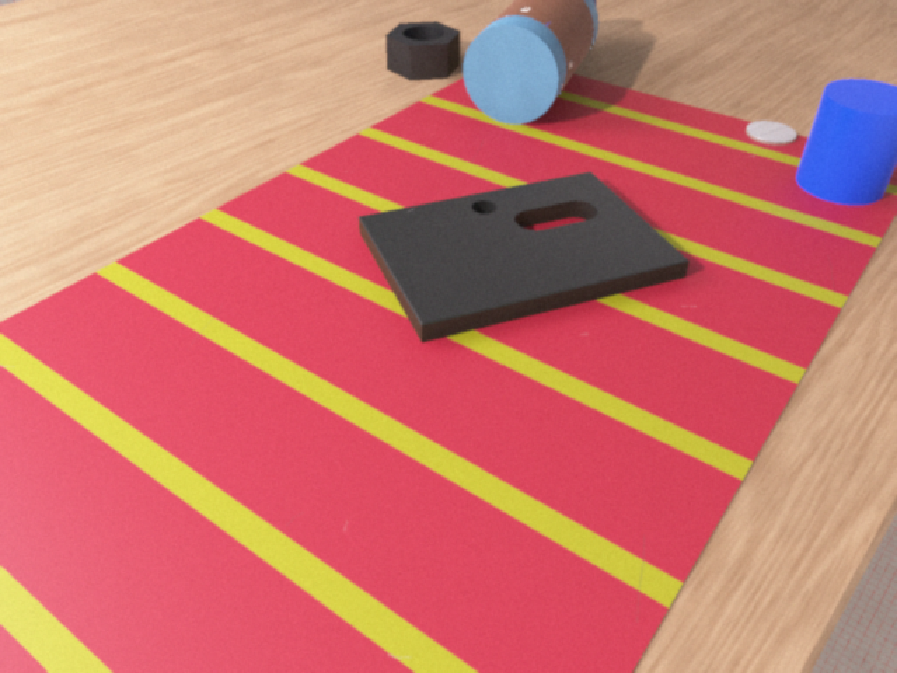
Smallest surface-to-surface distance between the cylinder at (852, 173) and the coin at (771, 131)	2 centimeters
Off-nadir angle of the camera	50°
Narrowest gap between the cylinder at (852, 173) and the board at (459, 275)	9 centimeters
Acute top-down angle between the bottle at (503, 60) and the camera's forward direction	21°
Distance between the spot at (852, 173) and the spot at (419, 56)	24 centimeters
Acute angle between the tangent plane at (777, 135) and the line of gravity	89°
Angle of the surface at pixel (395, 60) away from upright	0°
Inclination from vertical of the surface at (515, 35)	0°
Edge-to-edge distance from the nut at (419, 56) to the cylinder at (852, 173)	20 centimeters
